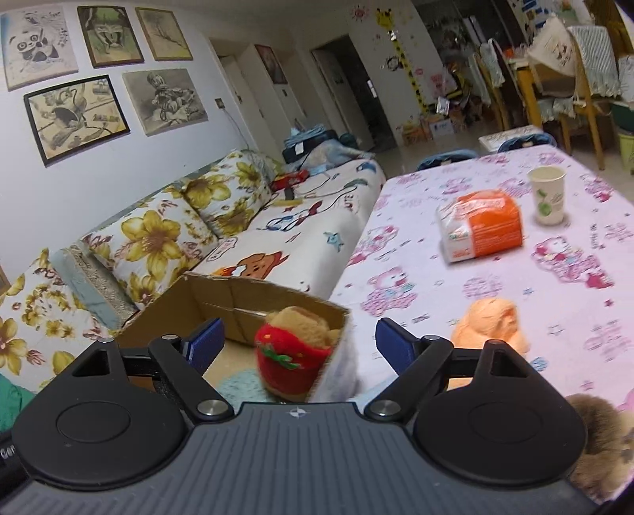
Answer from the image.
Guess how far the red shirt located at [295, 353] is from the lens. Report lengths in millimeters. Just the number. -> 211
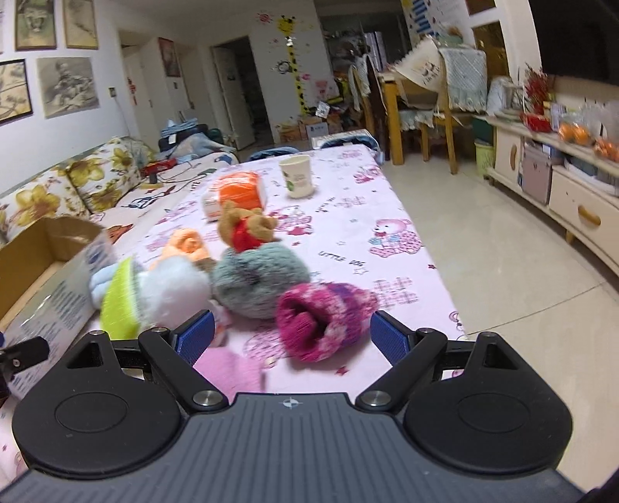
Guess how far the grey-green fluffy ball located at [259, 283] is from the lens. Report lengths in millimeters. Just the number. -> 260
